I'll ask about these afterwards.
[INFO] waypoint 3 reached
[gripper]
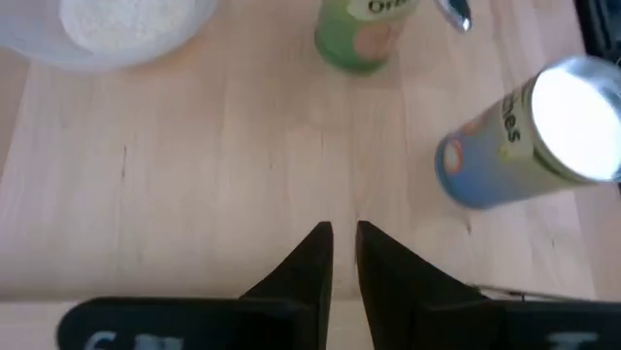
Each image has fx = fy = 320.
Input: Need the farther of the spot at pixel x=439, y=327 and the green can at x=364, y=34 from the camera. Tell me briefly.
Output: the green can at x=364, y=34
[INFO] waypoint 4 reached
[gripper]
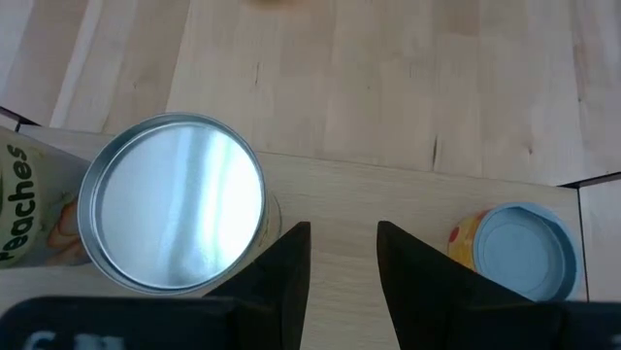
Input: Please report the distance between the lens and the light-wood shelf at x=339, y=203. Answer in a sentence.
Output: I'd say 217 mm.
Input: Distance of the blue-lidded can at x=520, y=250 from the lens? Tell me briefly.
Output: Roughly 190 mm from the viewpoint.
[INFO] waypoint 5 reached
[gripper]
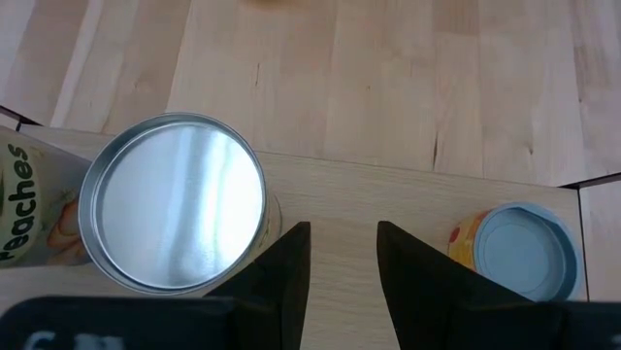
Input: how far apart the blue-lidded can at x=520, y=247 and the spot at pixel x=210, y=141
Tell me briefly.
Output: About 189 mm apart.
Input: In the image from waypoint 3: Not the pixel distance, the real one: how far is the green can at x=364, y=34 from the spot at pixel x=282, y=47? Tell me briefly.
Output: Looks like 74 mm.
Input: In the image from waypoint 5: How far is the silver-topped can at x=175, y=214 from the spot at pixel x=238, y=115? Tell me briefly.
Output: Just about 175 mm.
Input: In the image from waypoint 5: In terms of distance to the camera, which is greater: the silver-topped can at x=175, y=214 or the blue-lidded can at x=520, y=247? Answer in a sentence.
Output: The blue-lidded can is the farther one.
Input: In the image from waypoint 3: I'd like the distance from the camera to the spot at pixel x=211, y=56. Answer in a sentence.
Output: The camera is 247 mm from the spot at pixel x=211, y=56.
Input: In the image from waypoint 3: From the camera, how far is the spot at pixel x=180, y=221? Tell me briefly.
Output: Depth: 214 mm.
